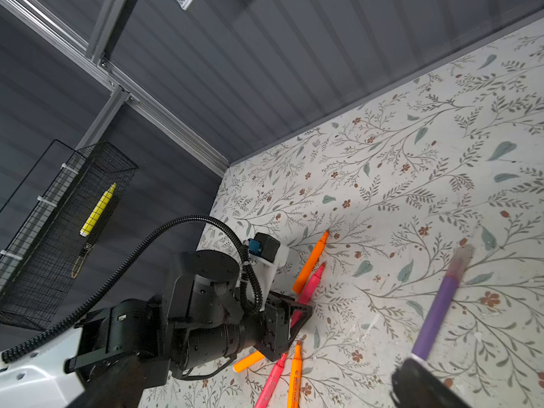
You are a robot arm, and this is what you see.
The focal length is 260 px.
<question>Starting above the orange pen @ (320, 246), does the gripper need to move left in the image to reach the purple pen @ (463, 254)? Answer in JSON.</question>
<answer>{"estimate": "no"}</answer>
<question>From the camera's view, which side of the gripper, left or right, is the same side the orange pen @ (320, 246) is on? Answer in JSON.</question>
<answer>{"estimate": "right"}</answer>
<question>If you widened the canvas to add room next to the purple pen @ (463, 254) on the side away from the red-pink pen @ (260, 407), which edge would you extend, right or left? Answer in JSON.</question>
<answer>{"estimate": "right"}</answer>
